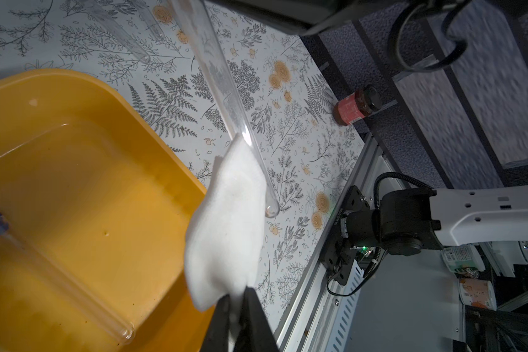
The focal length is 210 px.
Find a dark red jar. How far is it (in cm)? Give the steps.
Position in the image: (355, 107)
Endpoints: (351, 94), (362, 118)
Apparent span = sqrt((362 - 351)^2 + (118 - 94)^2) = 26 px
True span ≈ 5.6 cm
Distance from the camera = focal length * true span / apparent span = 210 * 5.6 / 26 = 45.2 cm
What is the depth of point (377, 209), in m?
0.38
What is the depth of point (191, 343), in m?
0.19
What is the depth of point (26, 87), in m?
0.16
